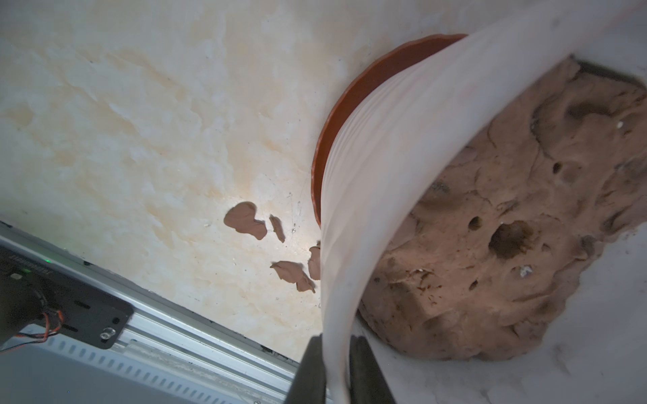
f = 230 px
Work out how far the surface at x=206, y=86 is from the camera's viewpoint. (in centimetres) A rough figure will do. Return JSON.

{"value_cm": 19}

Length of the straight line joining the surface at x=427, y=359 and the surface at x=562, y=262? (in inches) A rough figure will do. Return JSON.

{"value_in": 4}

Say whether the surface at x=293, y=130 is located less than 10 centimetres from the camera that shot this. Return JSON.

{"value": false}

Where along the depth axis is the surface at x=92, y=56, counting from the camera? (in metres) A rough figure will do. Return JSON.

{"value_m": 0.17}

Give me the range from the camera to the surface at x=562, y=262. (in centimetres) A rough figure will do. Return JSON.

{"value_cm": 13}

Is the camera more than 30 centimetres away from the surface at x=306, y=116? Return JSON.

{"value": false}

